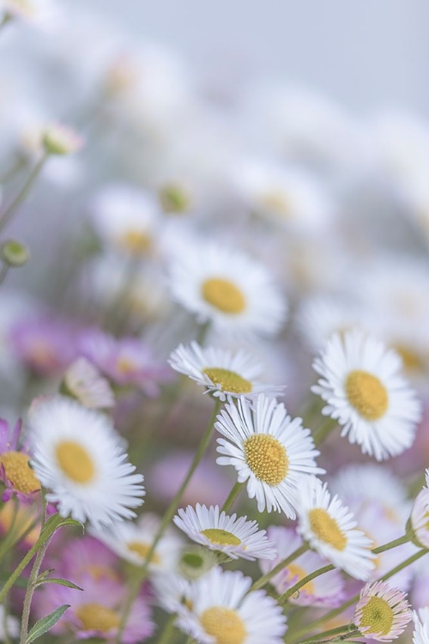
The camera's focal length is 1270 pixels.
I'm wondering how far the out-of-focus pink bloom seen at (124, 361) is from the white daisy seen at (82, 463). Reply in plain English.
~4.8 cm
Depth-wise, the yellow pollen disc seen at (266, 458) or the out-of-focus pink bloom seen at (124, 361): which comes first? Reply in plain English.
It looks like the yellow pollen disc is nearer.
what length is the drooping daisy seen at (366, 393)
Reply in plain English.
around 2.4 cm
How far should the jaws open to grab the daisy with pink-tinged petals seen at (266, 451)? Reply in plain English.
Close to 1.9 cm.
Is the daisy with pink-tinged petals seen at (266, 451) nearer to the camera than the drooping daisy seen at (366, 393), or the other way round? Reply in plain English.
The nearer one is the daisy with pink-tinged petals.
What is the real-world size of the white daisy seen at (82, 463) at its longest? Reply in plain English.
2.2 cm.
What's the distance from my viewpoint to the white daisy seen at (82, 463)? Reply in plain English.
19.7 cm or so.
